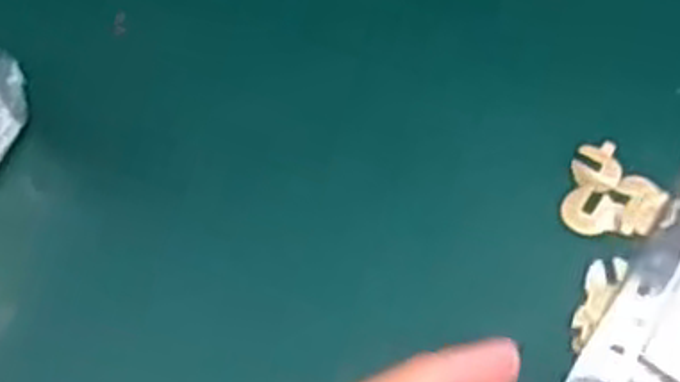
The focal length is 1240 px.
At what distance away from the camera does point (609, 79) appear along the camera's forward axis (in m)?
0.445

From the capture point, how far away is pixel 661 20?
44.9 centimetres

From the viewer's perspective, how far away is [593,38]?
0.452 metres

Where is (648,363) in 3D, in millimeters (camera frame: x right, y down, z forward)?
(68, 38, 269)

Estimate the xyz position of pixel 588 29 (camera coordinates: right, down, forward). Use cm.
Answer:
(9.2, -6.0, 45.4)

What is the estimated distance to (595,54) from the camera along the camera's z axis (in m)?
0.450

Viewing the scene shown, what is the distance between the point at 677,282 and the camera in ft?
0.901

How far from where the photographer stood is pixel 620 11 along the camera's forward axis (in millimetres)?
454

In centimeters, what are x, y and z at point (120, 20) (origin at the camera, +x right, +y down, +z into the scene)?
(-8.0, -6.3, 46.8)

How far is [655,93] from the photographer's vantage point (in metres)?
0.439

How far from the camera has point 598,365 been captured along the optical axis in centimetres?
26.7

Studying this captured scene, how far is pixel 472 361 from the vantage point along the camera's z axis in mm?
255
